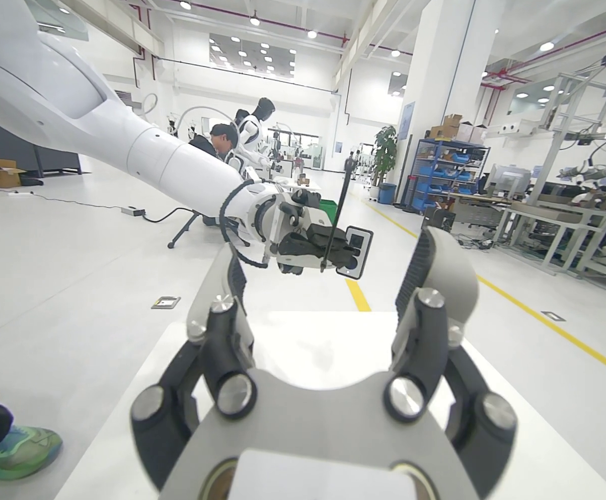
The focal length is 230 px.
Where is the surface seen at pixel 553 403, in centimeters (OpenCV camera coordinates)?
(127.2, 77.4, 106.7)

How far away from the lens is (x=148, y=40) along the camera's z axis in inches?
209.31

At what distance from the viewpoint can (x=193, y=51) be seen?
5604 mm

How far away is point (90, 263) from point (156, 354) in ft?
6.53

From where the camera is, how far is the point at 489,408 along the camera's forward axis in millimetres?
59

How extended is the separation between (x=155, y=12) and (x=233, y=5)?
2.01 meters

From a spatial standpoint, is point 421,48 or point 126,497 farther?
point 421,48

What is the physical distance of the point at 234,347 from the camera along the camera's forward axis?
3.04 inches

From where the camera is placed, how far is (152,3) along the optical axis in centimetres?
488.5

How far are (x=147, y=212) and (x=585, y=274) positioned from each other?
544.3 centimetres

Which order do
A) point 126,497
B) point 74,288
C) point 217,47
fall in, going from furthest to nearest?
point 217,47 → point 74,288 → point 126,497

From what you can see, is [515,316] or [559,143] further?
[559,143]

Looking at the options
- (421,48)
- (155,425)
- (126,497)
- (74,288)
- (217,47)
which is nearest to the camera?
(155,425)

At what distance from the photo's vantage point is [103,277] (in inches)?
67.51

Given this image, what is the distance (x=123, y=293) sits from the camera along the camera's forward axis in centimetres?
158.1

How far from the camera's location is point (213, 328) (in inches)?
3.16

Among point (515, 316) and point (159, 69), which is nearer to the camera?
point (515, 316)

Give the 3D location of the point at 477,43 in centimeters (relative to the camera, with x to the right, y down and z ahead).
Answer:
(321.2, -379.7, 361.5)

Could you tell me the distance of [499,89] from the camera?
16.999ft

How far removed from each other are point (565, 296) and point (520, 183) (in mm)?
2000

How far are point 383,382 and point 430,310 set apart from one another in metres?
0.03

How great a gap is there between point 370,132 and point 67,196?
6418 millimetres

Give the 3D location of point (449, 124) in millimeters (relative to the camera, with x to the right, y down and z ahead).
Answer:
(2772, -2372, 3846)
